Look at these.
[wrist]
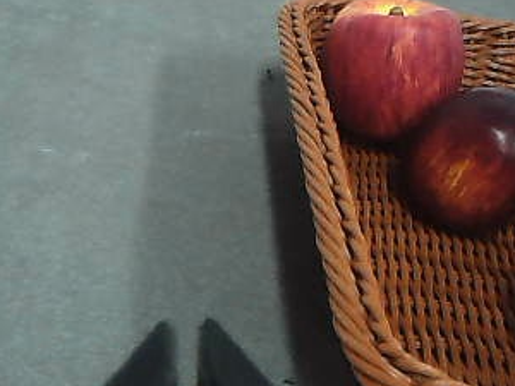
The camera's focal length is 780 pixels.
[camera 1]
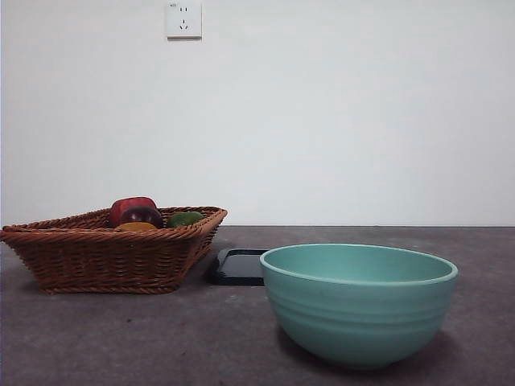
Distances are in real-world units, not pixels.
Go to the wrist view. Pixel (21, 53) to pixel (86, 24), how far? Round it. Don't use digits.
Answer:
Six centimetres.
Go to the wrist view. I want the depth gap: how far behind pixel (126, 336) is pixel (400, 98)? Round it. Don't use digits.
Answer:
Ten centimetres.
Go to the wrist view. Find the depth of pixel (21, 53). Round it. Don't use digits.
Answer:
Forty-three centimetres.
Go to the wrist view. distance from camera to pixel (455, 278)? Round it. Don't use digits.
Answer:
Thirty-three centimetres.
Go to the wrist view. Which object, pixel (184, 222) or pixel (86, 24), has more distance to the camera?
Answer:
Pixel (86, 24).
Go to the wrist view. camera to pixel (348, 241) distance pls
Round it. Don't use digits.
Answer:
Twenty-five centimetres.
